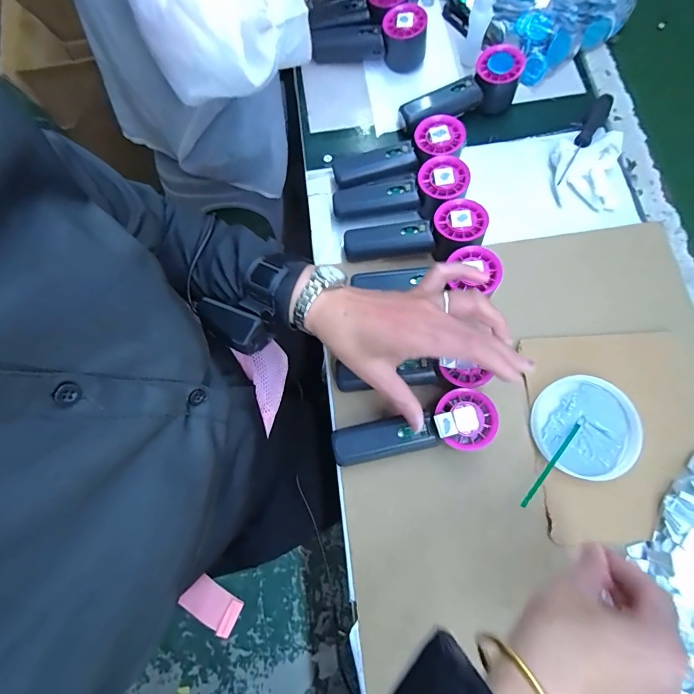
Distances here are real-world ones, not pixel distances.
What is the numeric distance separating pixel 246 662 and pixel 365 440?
965 millimetres

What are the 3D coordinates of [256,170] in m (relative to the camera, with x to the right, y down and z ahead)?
(-0.179, -0.351, 0.758)

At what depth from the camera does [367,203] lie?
1.486ft

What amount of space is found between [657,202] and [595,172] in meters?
0.09

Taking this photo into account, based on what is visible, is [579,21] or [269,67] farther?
[579,21]

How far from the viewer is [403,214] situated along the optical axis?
44.6 centimetres

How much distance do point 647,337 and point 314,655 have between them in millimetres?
1050

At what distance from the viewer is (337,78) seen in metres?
0.55

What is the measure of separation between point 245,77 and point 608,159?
0.44 metres

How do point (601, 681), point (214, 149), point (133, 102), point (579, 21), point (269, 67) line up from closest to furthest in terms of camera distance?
1. point (601, 681)
2. point (269, 67)
3. point (579, 21)
4. point (133, 102)
5. point (214, 149)

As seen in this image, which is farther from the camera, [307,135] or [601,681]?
[307,135]

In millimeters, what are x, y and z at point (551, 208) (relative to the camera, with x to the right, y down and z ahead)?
(267, -181, 498)

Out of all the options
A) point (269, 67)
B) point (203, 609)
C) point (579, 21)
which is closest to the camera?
point (203, 609)

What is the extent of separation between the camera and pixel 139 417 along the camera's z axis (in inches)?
8.13

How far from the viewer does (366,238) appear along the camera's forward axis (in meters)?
0.44

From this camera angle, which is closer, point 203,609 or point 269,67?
point 203,609

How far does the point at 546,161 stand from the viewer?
0.49 metres

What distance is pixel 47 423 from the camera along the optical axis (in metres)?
0.17

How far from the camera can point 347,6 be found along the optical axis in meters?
0.54

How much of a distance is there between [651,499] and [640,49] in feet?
2.13

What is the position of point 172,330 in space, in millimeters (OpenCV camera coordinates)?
(-108, -10, 236)

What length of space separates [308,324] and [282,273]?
5.0 cm

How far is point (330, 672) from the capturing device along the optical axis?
0.95 m
